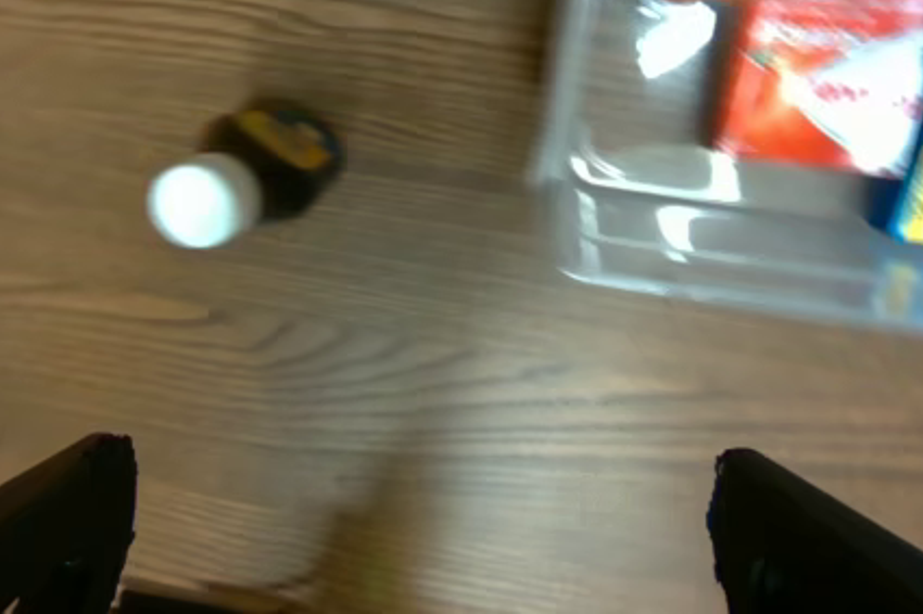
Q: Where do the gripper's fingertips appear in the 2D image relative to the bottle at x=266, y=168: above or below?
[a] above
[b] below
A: b
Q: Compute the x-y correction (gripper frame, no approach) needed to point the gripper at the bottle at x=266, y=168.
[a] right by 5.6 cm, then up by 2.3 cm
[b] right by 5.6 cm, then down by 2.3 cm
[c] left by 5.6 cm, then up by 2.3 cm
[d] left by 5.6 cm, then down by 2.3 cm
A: d
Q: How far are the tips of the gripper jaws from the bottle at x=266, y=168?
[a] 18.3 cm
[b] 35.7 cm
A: a
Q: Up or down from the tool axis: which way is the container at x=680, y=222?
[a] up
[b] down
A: b
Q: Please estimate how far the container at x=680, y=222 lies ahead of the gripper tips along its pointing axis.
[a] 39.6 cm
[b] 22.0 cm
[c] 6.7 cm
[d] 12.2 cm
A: b
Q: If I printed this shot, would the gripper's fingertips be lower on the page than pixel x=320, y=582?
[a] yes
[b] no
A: b
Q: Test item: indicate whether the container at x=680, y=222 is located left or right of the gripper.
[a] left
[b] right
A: b
